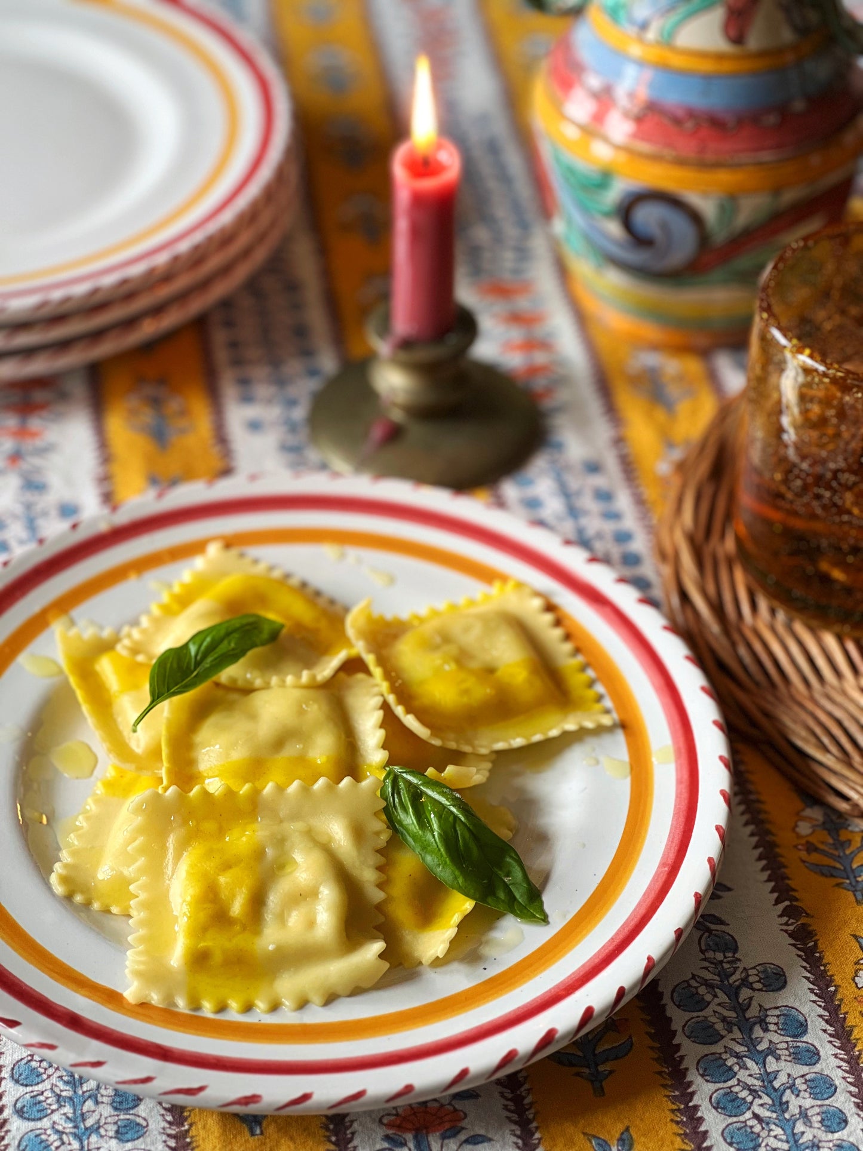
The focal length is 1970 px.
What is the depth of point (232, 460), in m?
0.762
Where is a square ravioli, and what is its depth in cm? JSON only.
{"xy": [480, 671], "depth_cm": 63.1}
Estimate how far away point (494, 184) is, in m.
0.902
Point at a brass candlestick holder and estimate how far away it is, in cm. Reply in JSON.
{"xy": [424, 412], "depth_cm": 76.5}
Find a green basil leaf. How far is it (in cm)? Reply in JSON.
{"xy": [458, 844], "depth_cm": 56.9}
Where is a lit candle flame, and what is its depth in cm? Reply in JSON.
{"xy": [423, 110], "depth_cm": 70.7}
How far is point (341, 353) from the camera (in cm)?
81.4
